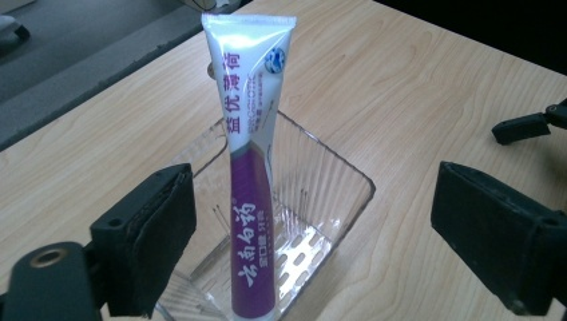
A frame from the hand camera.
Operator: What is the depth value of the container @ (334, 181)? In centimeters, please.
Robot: 17.4 cm
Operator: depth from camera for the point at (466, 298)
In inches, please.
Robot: 8.5 in
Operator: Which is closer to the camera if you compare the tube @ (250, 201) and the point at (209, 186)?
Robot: the tube @ (250, 201)
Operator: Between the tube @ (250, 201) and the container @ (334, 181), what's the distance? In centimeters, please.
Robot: 5.3 cm
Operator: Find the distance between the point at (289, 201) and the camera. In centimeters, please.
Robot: 24.1 cm
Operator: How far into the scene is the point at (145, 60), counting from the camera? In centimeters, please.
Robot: 130.7 cm
